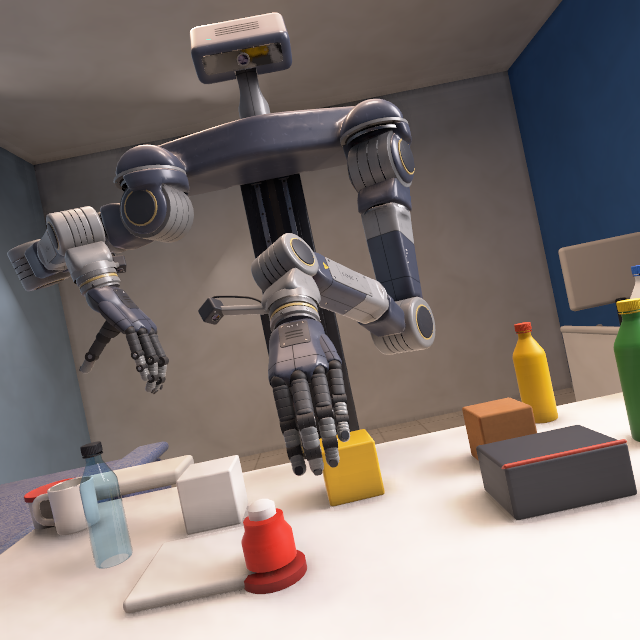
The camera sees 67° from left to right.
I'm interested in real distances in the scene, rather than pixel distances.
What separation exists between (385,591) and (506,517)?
17.9cm

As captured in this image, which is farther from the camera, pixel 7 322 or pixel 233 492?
pixel 7 322

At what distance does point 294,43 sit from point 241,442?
9.671ft

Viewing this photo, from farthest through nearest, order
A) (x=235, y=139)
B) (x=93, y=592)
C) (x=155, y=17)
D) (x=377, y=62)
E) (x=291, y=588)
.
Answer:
(x=377, y=62) > (x=155, y=17) > (x=235, y=139) > (x=93, y=592) > (x=291, y=588)

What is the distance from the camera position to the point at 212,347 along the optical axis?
13.175 ft

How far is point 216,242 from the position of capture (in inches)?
158.21

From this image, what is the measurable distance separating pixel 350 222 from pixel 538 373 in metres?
3.31

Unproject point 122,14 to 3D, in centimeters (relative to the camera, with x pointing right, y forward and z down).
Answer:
(-100.2, 246.9, -155.0)

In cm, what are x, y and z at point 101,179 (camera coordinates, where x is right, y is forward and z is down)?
(-179.7, 400.3, -115.6)

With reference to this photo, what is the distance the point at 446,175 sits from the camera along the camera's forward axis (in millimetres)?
4053

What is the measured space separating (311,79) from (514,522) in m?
3.60

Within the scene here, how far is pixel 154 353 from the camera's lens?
0.74 metres

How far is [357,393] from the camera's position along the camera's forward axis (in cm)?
403.5

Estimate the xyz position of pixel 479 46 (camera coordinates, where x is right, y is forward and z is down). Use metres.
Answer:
(1.166, 3.559, -2.000)

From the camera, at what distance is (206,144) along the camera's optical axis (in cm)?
90.4

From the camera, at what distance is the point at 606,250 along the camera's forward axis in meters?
2.23

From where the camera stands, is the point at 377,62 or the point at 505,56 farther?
the point at 505,56

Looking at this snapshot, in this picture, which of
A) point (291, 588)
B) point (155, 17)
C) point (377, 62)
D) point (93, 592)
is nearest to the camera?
point (291, 588)

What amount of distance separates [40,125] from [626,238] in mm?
3682

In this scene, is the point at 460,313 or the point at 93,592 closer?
the point at 93,592

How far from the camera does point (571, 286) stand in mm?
2233

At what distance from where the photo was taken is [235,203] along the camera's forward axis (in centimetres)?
402.2

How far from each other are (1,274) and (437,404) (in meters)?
3.37
